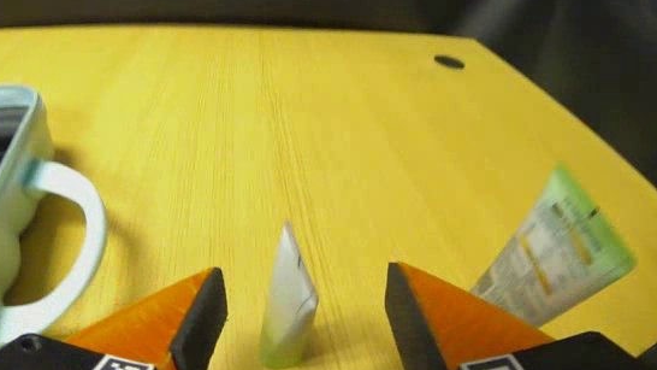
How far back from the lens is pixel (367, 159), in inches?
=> 13.6
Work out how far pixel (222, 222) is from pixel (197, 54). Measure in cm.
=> 32.6
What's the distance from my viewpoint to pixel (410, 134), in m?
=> 0.383
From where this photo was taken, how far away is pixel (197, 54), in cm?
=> 47.5
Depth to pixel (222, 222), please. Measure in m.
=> 0.267
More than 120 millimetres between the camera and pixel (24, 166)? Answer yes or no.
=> yes
